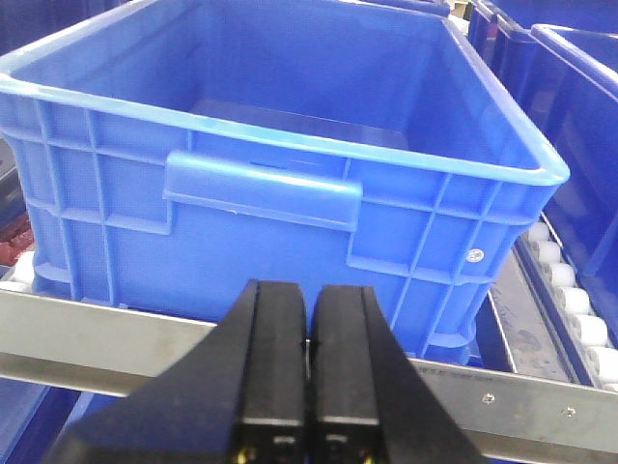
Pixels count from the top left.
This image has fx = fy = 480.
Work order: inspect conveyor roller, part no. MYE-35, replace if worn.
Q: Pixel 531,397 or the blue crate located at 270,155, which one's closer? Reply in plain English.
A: Out of the blue crate located at 270,155 and pixel 531,397, closest to the camera is the blue crate located at 270,155.
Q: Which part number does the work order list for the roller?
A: The work order lists part number MYE-35.
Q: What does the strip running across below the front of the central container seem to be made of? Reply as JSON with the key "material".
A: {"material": "metal"}
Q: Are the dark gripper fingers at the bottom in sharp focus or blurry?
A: Blurry
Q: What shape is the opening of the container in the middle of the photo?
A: Its opening is roughly rectangular with rounded corners.
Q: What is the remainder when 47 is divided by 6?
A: The remainder is 5
